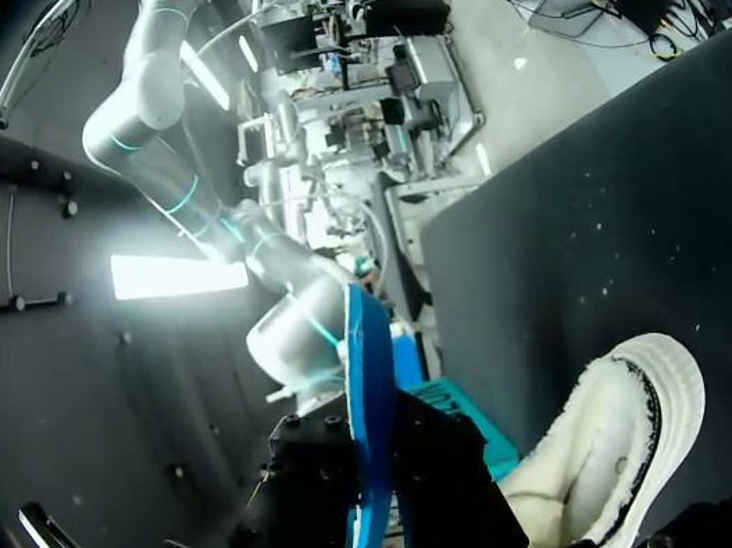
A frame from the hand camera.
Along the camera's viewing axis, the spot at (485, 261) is 34.4 cm out.
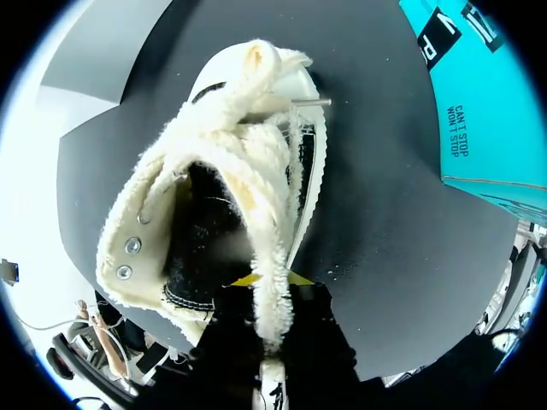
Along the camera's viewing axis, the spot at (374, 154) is 12.3 cm out.
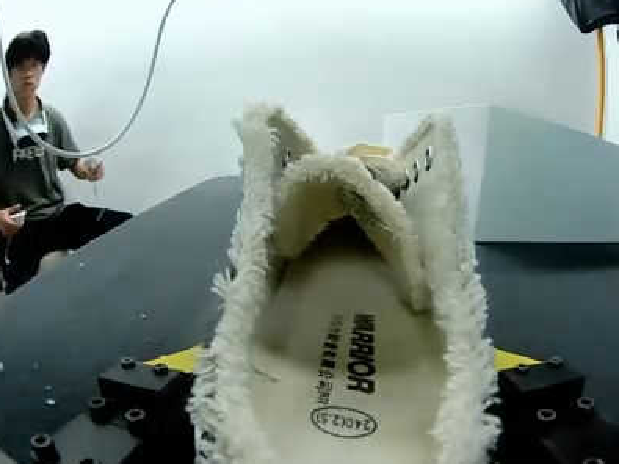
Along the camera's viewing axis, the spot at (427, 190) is 11.6 cm out.
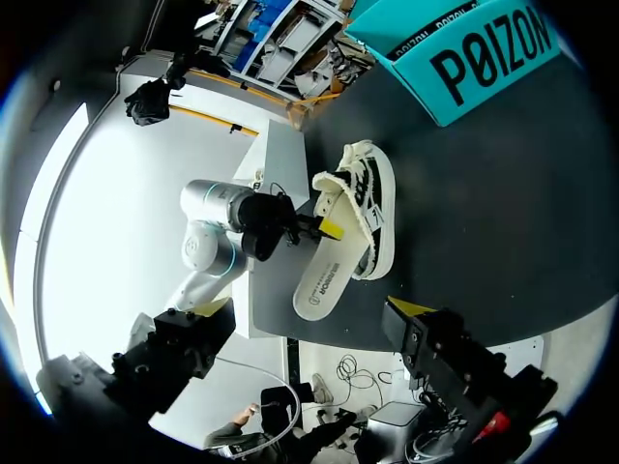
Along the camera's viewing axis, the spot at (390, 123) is 36.1 cm out.
